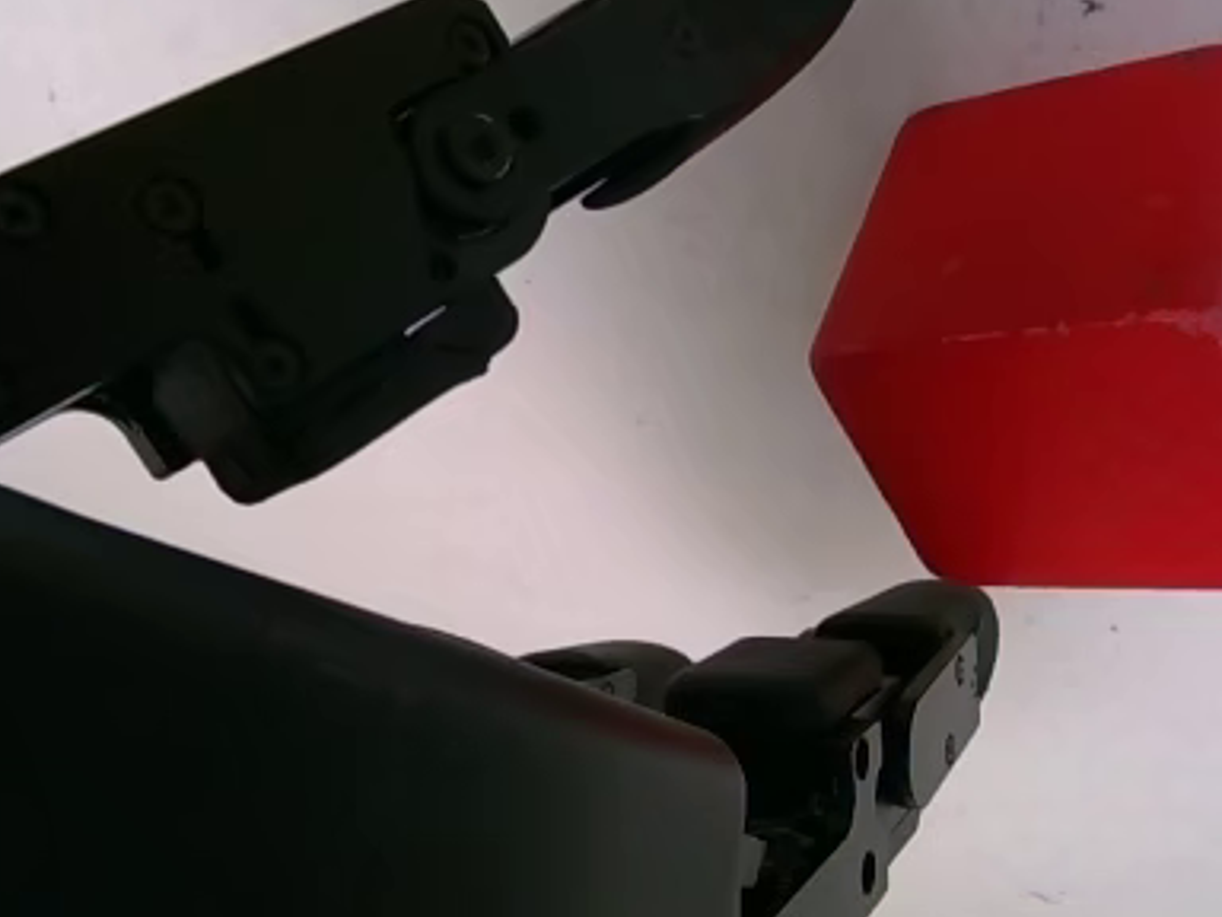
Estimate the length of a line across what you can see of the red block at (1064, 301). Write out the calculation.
Actual span ~ 7.1 cm
Edges: (1064, 81), (1064, 584)
Apparent span = 584 - 81 = 503 px
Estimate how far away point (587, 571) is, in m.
0.339
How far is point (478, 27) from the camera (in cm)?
9.4
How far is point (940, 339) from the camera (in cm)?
14.9
